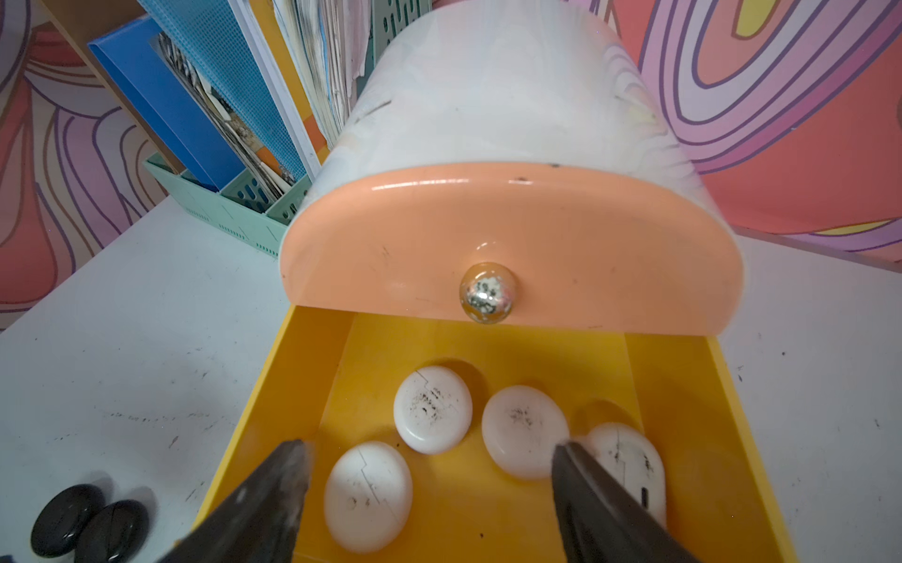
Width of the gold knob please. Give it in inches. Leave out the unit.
0.8
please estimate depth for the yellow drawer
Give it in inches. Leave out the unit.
6.3
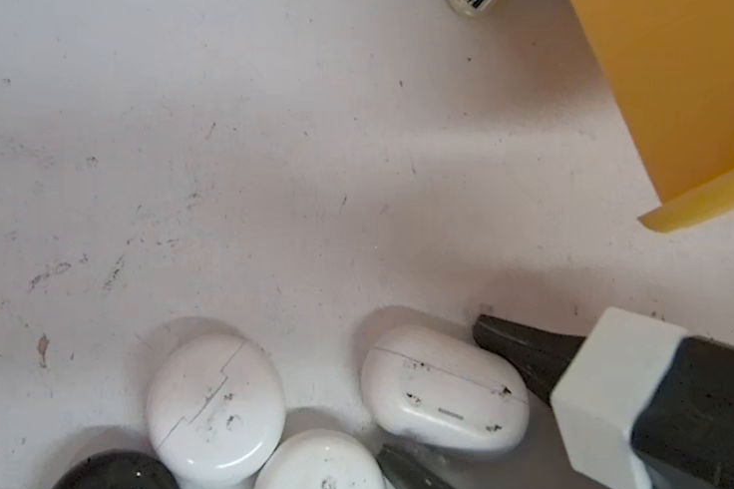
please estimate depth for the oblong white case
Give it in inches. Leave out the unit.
9.7
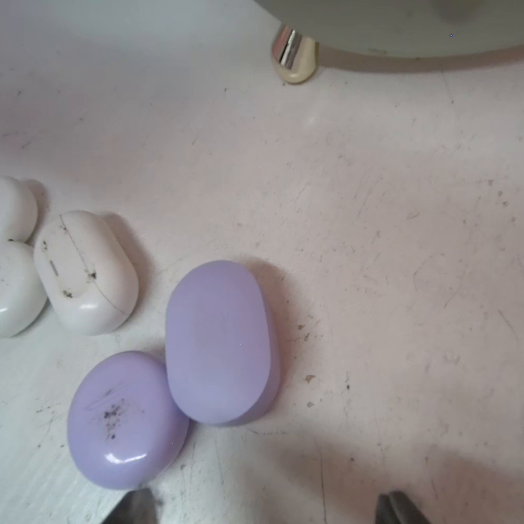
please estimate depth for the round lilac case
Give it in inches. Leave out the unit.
5.1
